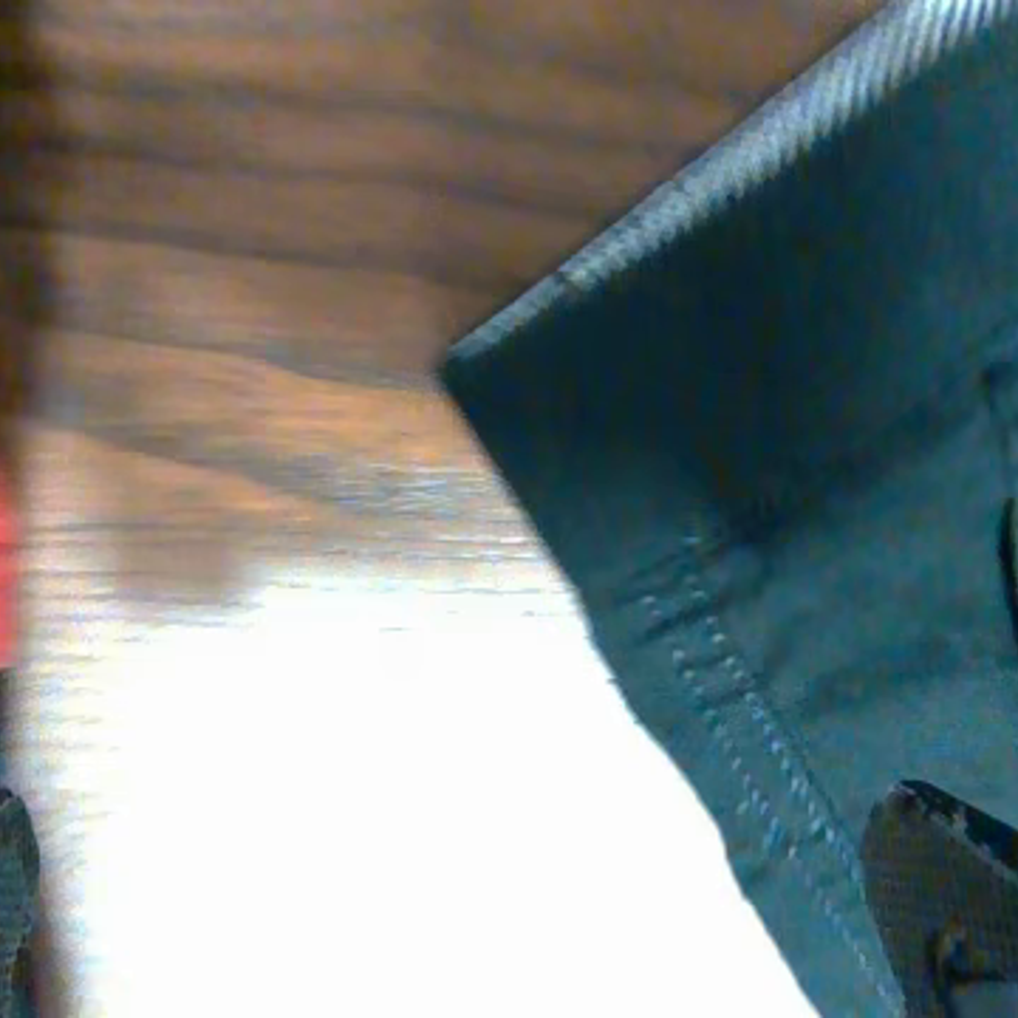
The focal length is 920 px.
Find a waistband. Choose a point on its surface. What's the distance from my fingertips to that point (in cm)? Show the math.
Where the fingertips would meet: pixel (444, 835), depth: about 9.5 cm
Waistband: pixel (1008, 131), depth: about 13.4 cm
Forward = object depth - fingertip depth = 13.4 - 9.5 = 3.9 cm
Right of the fingertips: about 8.2 cm
Down from the fingertips: about -8.9 cm
Total distance = sqrt(forward^2 + right^2 + down^2) = sqrt(3.9^2 + 8.2^2 + (-8.9)^2) = 12.7 cm
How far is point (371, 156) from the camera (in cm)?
13.7
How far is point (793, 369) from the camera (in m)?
0.14
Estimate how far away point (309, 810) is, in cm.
15.6
